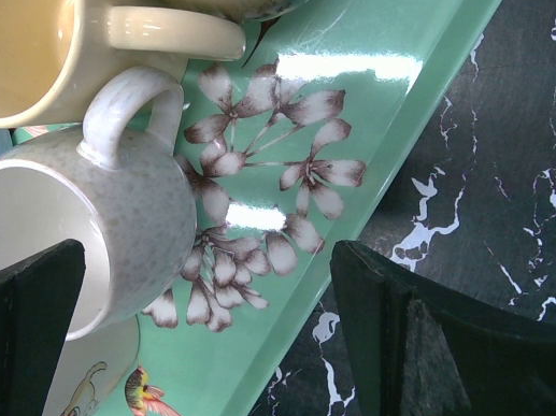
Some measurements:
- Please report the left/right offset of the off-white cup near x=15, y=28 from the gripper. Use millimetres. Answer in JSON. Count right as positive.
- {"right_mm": -93}
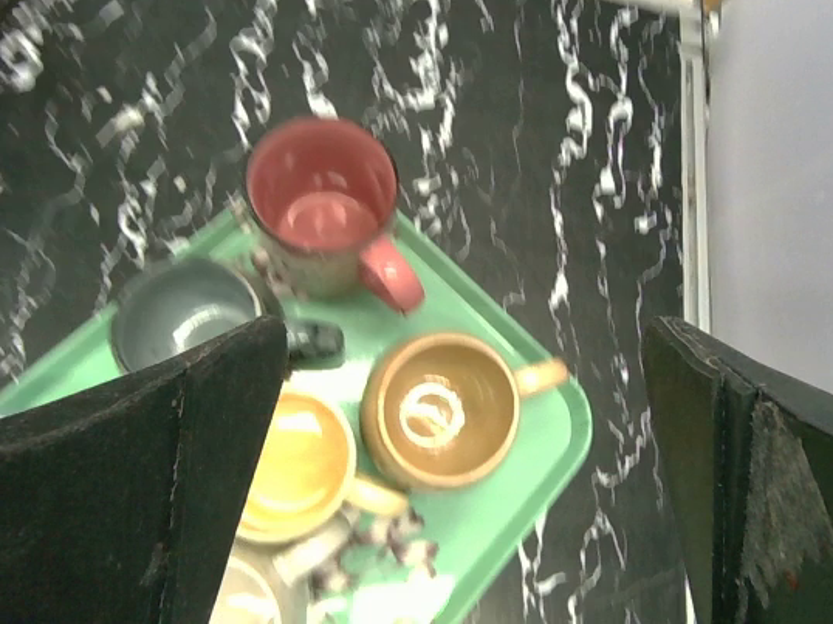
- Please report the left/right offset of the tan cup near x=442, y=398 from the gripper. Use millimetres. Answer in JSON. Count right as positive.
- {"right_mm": -28}
